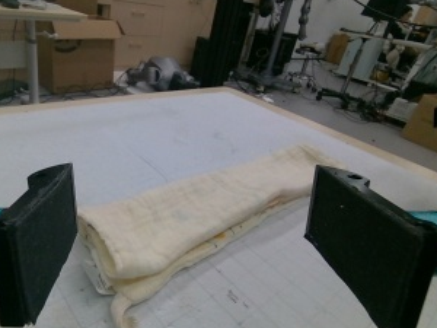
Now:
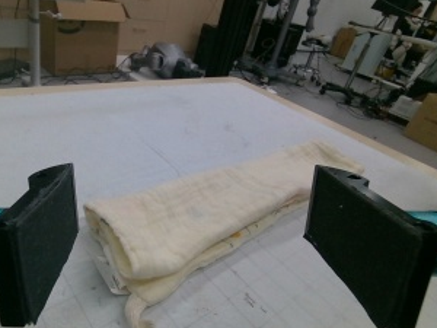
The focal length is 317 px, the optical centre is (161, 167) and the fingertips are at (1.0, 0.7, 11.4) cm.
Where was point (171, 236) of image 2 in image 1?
[156, 239]
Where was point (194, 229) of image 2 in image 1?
[179, 231]
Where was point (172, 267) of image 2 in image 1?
[156, 267]
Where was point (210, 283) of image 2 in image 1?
[194, 282]
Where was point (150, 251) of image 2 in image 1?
[135, 252]
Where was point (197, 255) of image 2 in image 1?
[181, 255]
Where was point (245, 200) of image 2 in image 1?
[229, 202]
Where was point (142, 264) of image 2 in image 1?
[126, 264]
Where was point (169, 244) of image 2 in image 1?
[154, 245]
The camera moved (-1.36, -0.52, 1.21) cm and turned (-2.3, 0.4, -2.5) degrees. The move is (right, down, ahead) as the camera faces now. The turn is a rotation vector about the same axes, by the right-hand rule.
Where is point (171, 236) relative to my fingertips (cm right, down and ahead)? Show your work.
In image 1: (156, 239)
Lens distortion: small
Without the rotation = (156, 239) rotated by (2.3, -0.4, 2.5) degrees = (151, 225)
Disparity in x = 151 - 171 = -20 px
Pixels from centre = 151 - 161 = -10 px
Depth = (focal length · move right - pixels from centre · move ahead) / disparity = (317 · (-1.36) - (-10) · 1.21) / (-20) = (-431.12 - (-12.1)) / (-20) = -419.02 / (-20) = 21.0 cm
Right of the camera = (x - centre x) · depth / focal length = (171 - 161) · 21.0 / 317 = 0.7 cm
Down from the camera = (y - centre y) · depth / focal length = (236 - 167) · 21.0 / 317 = 4.6 cm
From the fingertips = (right, down, depth) - fingertips = (0.7, 4.6, 21.0) - (1.0, 0.7, 11.4) = (-0.3, 3.9, 9.6) cm
If I closed now, would that point be between the fingertips? no
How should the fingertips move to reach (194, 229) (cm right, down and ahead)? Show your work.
In image 1: (179, 231)
Lens distortion: small
Without the rotation = (179, 231) rotated by (2.3, -0.4, 2.5) degrees = (174, 219)
Disparity in x = 174 - 194 = -20 px
Pixels from centre = 174 - 161 = 13 px
Depth = (focal length · move right - pixels from centre · move ahead) / disparity = (317 · (-1.36) - 13 · 1.21) / (-20) = (-431.12 - 15.73) / (-20) = -446.85 / (-20) = 22.3 cm
Right of the camera = (x - centre x) · depth / focal length = (194 - 161) · 22.3 / 317 = 2.3 cm
Down from the camera = (y - centre y) · depth / focal length = (229 - 167) · 22.3 / 317 = 4.4 cm
From the fingertips = (right, down, depth) - fingertips = (2.3, 4.4, 22.3) - (1.0, 0.7, 11.4) = (1.3, 3.7, 10.9) cm
If I closed now, would that point be between the fingertips? no
